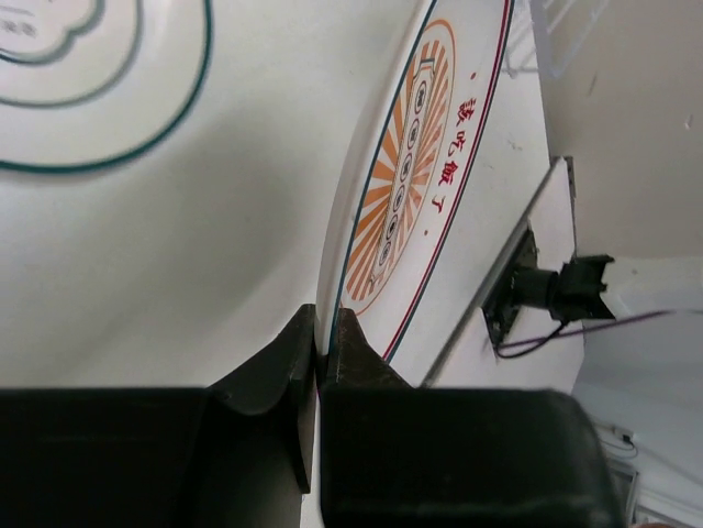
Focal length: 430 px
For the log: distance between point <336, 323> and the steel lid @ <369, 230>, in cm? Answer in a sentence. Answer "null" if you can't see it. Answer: null
